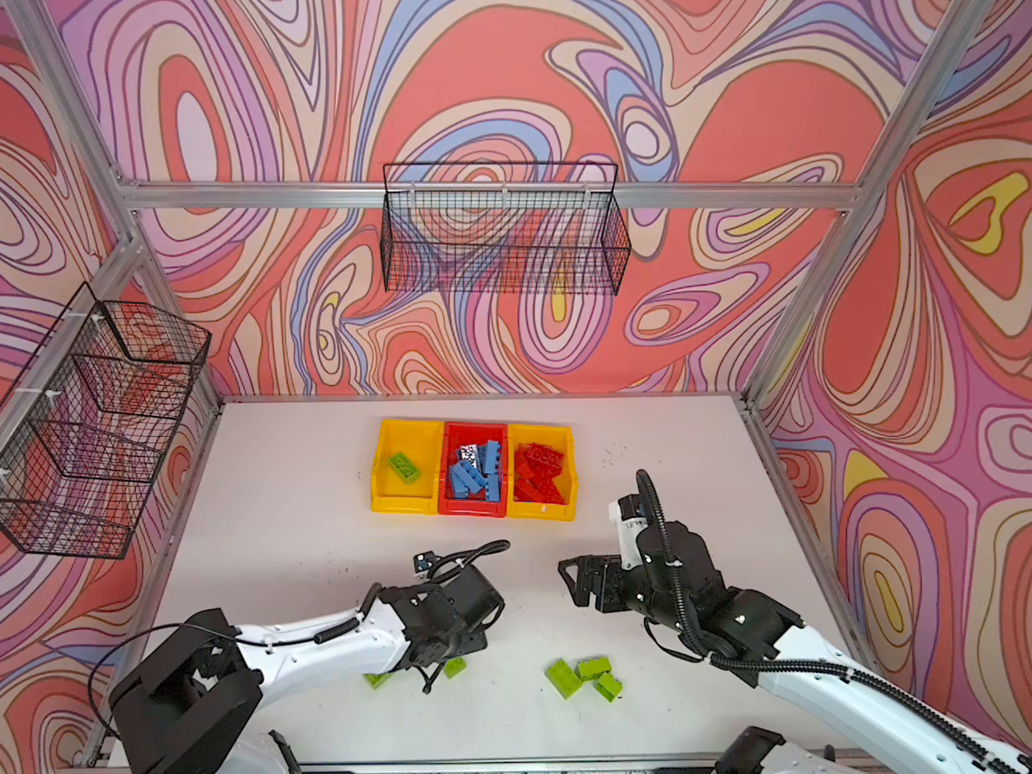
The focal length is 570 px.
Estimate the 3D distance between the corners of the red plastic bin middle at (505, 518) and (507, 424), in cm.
18.7
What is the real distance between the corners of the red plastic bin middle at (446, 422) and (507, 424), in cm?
11.9
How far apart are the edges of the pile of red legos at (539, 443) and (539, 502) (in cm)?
11.8
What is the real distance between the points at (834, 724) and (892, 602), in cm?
51.1
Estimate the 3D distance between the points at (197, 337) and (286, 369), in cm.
34.9
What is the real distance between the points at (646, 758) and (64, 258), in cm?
110.4
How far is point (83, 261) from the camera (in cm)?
86.1
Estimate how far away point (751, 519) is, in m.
1.049
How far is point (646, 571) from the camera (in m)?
0.624
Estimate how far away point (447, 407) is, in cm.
127.5
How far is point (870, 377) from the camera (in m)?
0.928
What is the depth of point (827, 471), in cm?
104.1
